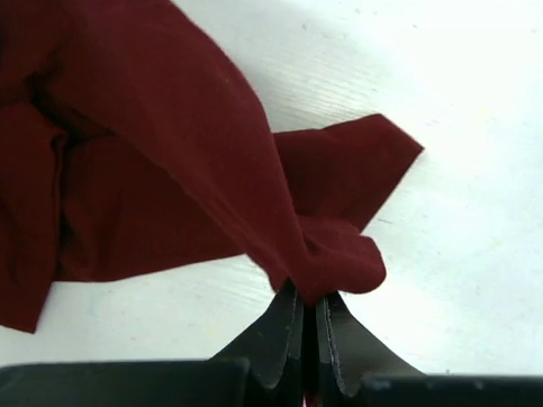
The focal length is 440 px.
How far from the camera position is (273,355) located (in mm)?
80

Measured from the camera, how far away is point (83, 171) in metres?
0.34

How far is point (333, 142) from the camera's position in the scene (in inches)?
12.56

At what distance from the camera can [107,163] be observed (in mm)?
335

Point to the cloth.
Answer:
(172,148)

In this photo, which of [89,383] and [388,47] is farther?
[388,47]

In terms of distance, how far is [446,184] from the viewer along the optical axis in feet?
1.10

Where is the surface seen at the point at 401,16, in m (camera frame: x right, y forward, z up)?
(0.096, 0.324, 0.137)

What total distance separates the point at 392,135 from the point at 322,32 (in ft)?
0.30

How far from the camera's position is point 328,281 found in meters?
0.13

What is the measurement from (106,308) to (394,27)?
314 mm

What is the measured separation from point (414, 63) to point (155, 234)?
23.1 cm

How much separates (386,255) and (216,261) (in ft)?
0.45

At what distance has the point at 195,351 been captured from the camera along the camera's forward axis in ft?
1.21

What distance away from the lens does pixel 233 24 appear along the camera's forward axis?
0.33 metres

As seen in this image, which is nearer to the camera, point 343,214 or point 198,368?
point 198,368

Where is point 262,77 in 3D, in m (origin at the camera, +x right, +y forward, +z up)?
(-0.006, 0.337, 0.093)
